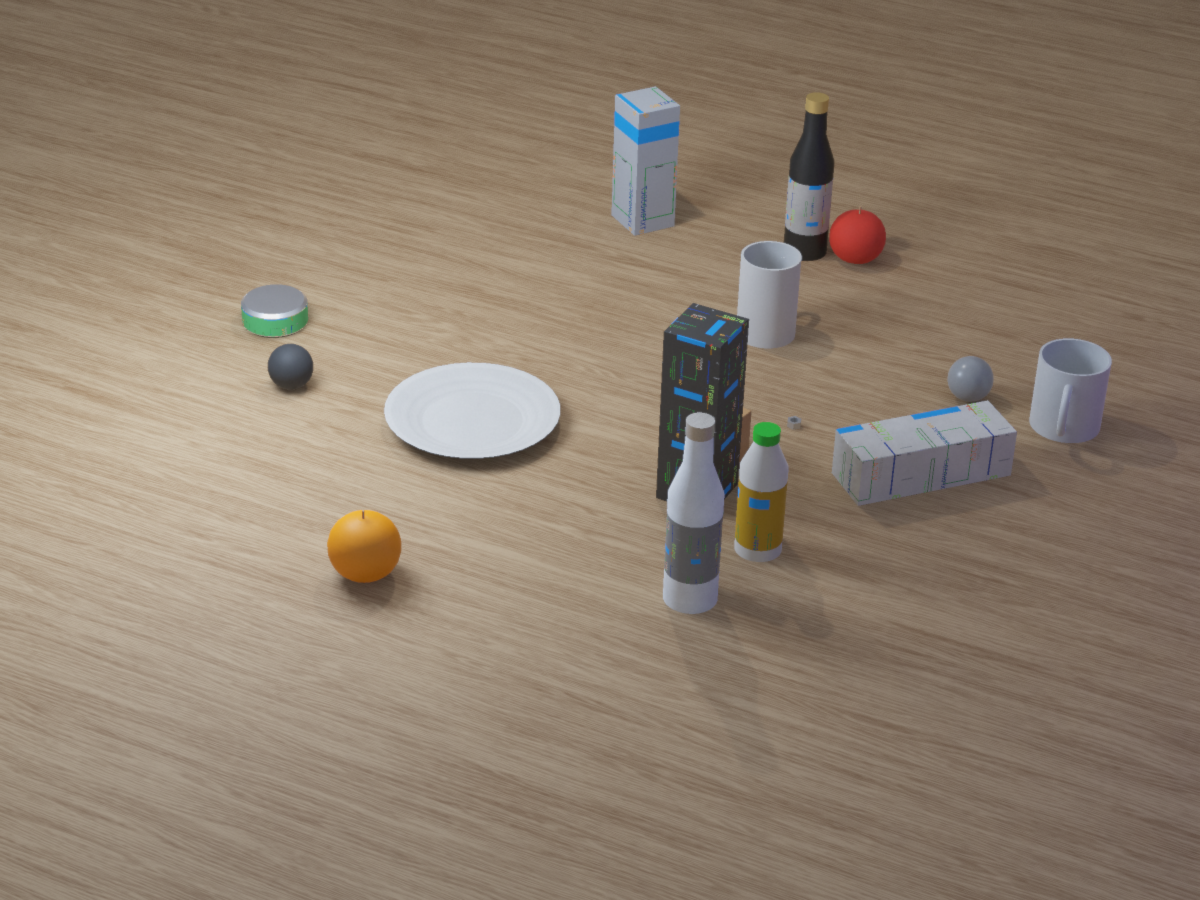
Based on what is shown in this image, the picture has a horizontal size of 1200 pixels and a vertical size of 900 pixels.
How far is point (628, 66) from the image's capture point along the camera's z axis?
3.72 m

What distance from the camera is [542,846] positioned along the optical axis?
2.24m

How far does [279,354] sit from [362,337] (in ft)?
0.55

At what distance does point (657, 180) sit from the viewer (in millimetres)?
3223

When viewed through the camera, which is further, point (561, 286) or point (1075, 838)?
point (561, 286)

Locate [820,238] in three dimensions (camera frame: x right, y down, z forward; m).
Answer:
(0.300, -0.288, 3.193)

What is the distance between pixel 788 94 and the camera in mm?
3649

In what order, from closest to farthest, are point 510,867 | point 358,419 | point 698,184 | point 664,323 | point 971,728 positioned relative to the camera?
point 510,867 < point 971,728 < point 358,419 < point 664,323 < point 698,184

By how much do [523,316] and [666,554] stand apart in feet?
2.07

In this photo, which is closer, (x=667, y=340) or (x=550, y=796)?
(x=550, y=796)

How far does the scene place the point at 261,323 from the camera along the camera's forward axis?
2988mm

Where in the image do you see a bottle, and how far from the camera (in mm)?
[761,496], 2577 mm

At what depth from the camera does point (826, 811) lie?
7.508ft

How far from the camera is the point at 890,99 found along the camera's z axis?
3.64m

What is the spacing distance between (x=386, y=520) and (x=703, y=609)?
35.9 centimetres

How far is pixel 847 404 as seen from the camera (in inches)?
114.38

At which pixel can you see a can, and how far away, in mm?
(274, 311), 2990 mm

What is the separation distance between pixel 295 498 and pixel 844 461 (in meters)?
0.64

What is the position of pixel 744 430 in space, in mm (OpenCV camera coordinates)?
(171, -23, 2770)
